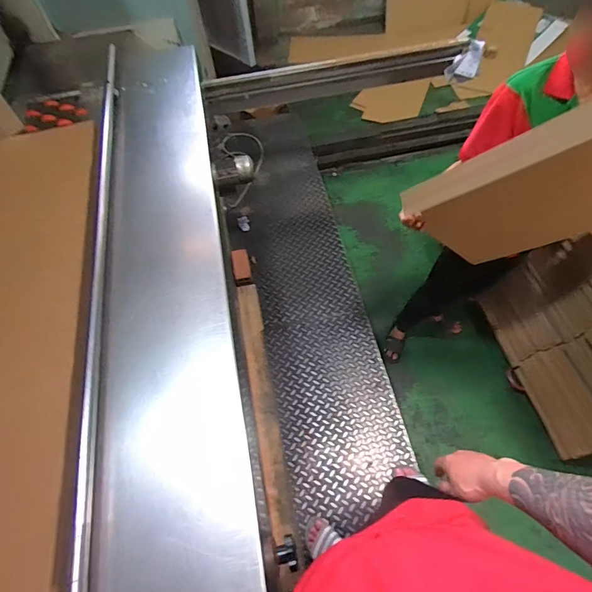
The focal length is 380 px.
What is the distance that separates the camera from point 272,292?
1723mm

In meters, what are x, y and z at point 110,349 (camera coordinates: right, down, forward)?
(-0.426, 0.123, 0.862)

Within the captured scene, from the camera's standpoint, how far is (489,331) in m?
1.980

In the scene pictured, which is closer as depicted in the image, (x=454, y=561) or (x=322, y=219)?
(x=454, y=561)

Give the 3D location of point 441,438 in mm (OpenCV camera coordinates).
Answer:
(682, 670, 1761)

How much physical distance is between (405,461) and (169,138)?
1.396 meters

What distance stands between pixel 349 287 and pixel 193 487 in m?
1.179

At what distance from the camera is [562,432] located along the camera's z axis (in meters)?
1.567

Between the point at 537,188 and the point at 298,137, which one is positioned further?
the point at 298,137

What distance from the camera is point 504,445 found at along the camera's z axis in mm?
1714

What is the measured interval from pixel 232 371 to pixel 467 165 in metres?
0.832

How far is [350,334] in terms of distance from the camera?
1.637 metres

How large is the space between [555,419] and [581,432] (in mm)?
116

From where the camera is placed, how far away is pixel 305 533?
1.267 m

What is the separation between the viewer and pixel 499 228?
1504 millimetres

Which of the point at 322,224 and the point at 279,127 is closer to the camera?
the point at 322,224

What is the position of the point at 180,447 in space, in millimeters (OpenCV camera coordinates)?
(-235, 307, 761)

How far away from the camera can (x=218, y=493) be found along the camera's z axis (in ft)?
2.357

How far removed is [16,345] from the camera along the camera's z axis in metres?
1.291

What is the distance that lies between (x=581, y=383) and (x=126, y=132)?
1887 millimetres

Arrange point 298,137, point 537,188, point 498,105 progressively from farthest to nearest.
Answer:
point 298,137
point 537,188
point 498,105

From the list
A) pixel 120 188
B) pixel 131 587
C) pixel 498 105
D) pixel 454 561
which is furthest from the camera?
pixel 120 188

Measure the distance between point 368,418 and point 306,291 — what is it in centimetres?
61.6
